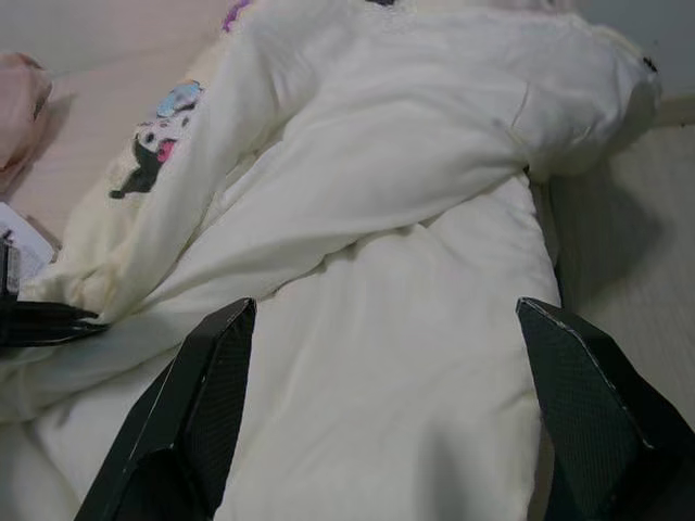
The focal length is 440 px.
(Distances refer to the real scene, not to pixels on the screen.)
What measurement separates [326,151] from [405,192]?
76 millimetres

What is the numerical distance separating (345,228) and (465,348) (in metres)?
0.137

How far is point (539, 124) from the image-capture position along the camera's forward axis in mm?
375

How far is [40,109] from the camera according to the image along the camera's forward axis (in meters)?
0.816

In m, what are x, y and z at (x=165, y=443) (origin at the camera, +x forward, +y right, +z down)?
(0.066, -0.027, 0.027)

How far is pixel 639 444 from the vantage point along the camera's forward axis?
0.065 meters

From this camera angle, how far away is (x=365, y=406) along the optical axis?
0.966ft

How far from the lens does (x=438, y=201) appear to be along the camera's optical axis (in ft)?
1.206

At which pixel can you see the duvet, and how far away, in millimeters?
[413, 249], 374 millimeters

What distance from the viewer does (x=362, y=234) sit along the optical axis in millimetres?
370

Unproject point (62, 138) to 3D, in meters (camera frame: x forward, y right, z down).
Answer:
(0.824, -0.528, -0.224)

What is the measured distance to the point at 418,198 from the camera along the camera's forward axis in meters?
0.364

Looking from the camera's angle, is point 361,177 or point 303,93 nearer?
point 361,177

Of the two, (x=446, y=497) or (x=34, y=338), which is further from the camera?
(x=34, y=338)

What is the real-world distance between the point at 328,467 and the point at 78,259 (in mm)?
341

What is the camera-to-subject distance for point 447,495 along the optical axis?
0.742 ft

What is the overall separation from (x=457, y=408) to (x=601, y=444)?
0.189 m
